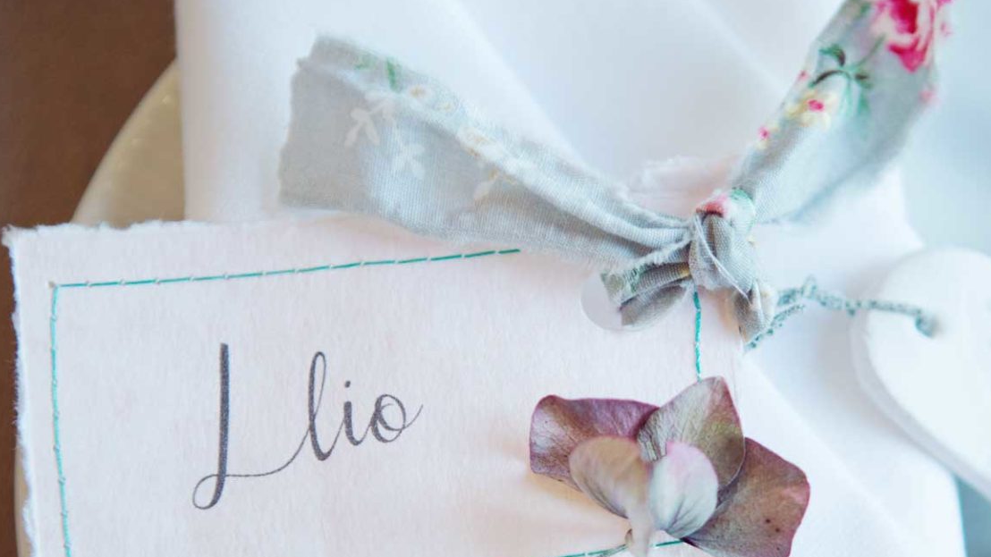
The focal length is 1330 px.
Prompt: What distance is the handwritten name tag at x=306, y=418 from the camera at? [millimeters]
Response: 199 mm

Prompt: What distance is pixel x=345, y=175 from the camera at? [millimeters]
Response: 199 mm

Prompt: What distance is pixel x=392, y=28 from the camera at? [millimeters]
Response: 214 mm

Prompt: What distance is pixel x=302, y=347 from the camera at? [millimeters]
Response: 201 mm

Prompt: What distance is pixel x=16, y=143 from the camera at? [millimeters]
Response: 286 mm

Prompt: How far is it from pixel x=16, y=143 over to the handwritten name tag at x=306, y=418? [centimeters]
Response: 13.8 cm

